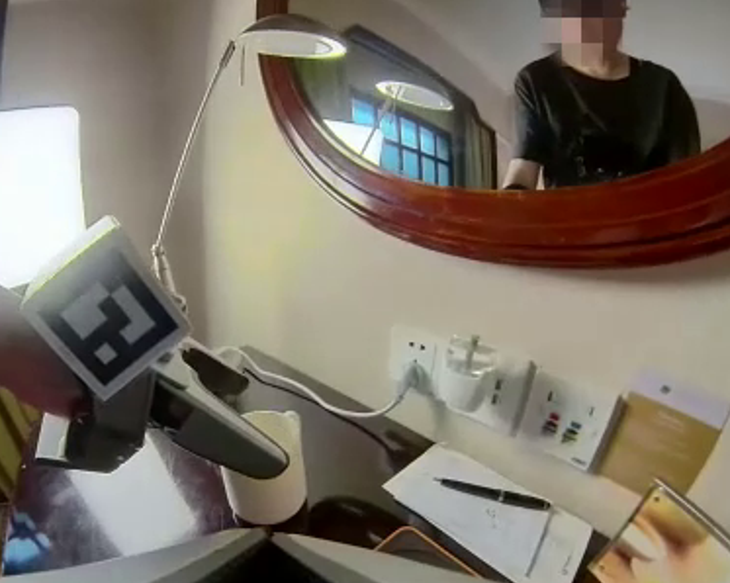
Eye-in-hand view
As for the spot at (81,339) and the spot at (228,169), the farther away is the spot at (228,169).
The spot at (228,169) and the spot at (492,149) are 24.6 inches apart.
From the viewpoint of this photo, the spot at (492,149) is 11.8 inches away.
The camera is separated from the spot at (343,509) by 9.9 inches.
The spot at (480,472) appears at a camera distance of 12.2 inches.
From the lens, the spot at (192,400) is about 5.5 inches away.
Looking through the camera, the spot at (433,218) is about 13.5 inches away.
From the spot at (343,509) to the spot at (81,339) it is 11.3 inches.
